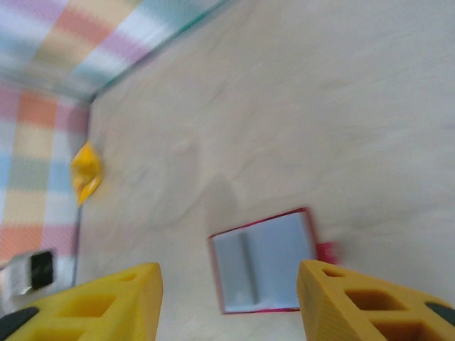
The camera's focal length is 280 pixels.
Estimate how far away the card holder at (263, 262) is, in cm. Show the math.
Actual span ≈ 10.4 cm
Opposite edges: (258, 221), (285, 311)
Span in the image = √((285 - 258)² + (311 - 221)²) = 94 px
Distance = focal length × actual span / span in the image = 280 × 10.4 / 94 = 31.0 cm
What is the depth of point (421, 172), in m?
0.238
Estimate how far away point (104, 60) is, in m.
0.676
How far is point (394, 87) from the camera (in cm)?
26.2
